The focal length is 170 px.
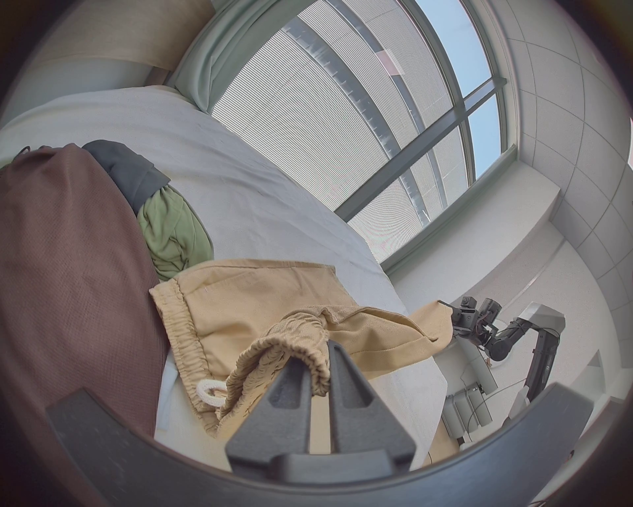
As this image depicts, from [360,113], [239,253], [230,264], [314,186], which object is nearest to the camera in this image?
[230,264]

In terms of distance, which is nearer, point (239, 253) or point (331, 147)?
point (239, 253)

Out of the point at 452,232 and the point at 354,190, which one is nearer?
the point at 354,190

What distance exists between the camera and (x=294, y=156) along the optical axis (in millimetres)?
1095

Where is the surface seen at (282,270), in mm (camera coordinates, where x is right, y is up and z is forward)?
(-66, -32, 333)

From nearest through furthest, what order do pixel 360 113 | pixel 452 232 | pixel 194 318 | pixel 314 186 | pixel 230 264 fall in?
pixel 194 318
pixel 230 264
pixel 360 113
pixel 314 186
pixel 452 232

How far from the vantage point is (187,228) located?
0.192 meters

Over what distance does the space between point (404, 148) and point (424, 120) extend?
0.331 metres

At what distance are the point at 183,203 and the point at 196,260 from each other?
0.094m

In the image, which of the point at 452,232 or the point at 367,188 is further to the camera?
the point at 452,232

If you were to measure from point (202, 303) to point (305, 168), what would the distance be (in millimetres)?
1234

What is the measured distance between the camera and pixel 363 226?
1.647 meters

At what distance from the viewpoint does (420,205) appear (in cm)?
164.2

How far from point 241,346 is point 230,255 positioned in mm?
161

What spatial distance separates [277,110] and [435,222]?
6.438 ft

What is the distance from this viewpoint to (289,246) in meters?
0.447

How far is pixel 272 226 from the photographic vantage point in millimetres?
436

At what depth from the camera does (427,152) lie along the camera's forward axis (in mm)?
1194

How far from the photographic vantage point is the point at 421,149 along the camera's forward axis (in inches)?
45.86

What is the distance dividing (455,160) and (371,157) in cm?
103.7

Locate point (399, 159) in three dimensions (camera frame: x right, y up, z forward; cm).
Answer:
(71.9, 81.3, 127.6)

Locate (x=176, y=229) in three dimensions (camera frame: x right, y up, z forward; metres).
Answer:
(-0.175, 0.031, 0.177)

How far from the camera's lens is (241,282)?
0.226m
